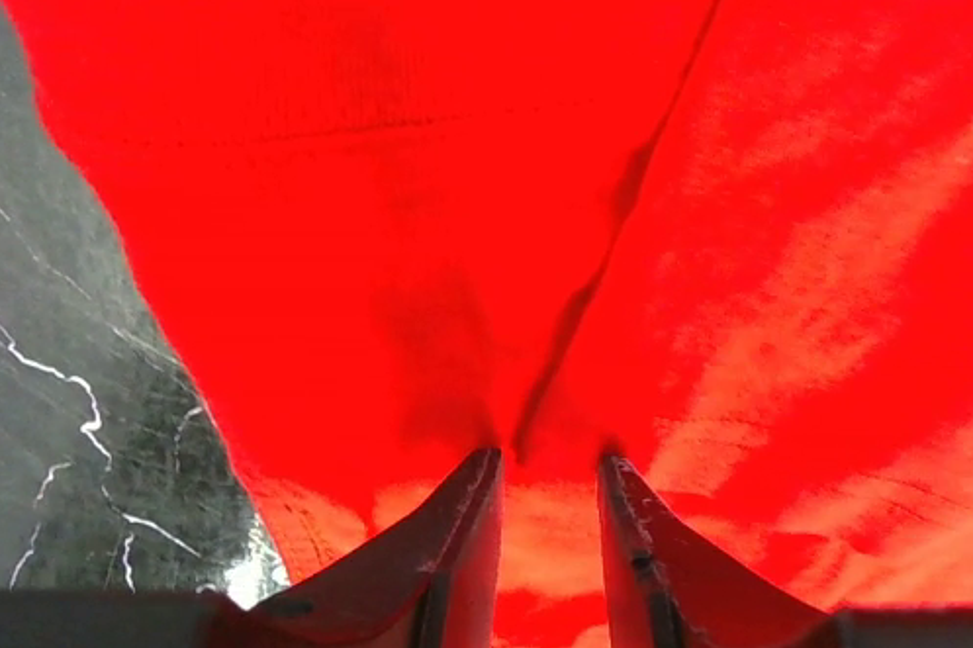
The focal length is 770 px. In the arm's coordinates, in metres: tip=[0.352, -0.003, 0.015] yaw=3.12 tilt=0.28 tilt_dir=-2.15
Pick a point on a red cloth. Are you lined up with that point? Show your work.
Red cloth: pixel (780, 198)
Going straight down, the gripper lands at: (549, 472)
Gap right in the image ≈ 0.035 m
Gap up in the image ≈ 0.057 m
Image right, in the arm's axes = (cos(yaw), sin(yaw)) = (cos(3.12), sin(3.12)) = (-1.000, 0.022)
Image up, in the arm's axes = (-sin(yaw), cos(yaw)) = (-0.022, -1.000)
Move = gap right × image right + gap up × image up = 0.035 × (-1.000, 0.022) + 0.057 × (-0.022, -1.000) = (-0.036, -0.056) m
Goal = tip + move = (0.352, -0.003) + (-0.036, -0.056) = (0.316, -0.059) m
Length of the move = √((-0.036)² + (-0.056)²) = 0.067 m
Lined up (within 0.02 m)? 0.067 ≥ 0.02, so no
